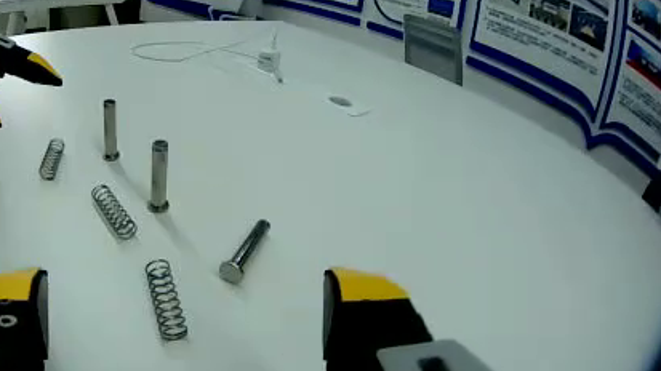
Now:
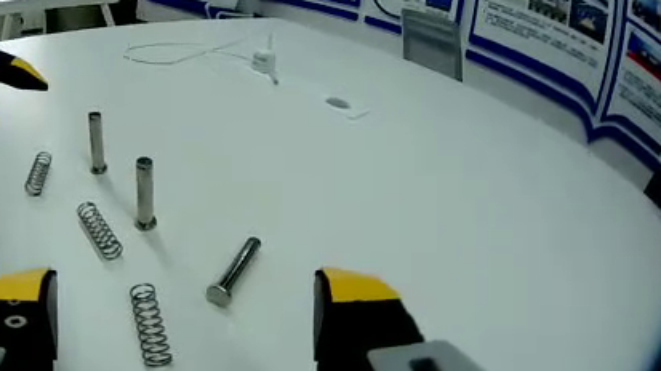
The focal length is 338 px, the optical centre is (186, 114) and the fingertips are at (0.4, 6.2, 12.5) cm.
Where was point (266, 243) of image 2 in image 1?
[273, 227]
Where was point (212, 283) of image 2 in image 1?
[224, 261]
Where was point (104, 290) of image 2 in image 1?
[119, 267]
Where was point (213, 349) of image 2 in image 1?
[225, 325]
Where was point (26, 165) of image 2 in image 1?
[39, 151]
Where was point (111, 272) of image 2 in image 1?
[125, 251]
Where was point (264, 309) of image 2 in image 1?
[273, 289]
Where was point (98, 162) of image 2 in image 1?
[111, 149]
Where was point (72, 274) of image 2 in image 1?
[84, 256]
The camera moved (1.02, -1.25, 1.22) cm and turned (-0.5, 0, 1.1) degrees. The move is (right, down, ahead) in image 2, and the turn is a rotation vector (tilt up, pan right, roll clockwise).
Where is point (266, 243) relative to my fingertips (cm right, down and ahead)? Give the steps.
Same point in image 1: (273, 227)
Lens distortion: too large to triangulate
Estimated depth ≈ 23.6 cm
Right of the camera ≈ 6.0 cm
Down from the camera ≈ 9.7 cm
Offset = (right, down, depth) − fingertips = (6.0, 9.7, 23.6) − (0.4, 6.2, 12.5) = (5.6, 3.5, 11.1) cm
Between the fingers? no
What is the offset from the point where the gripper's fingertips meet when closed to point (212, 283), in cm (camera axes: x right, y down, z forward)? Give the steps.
Same point in image 1: (224, 261)
Lens distortion: too large to triangulate
Estimated depth ≈ 20.1 cm
Right of the camera ≈ 1.6 cm
Down from the camera ≈ 11.1 cm
Offset = (right, down, depth) − fingertips = (1.6, 11.1, 20.1) − (0.4, 6.2, 12.5) = (1.2, 4.9, 7.6) cm
Between the fingers? no
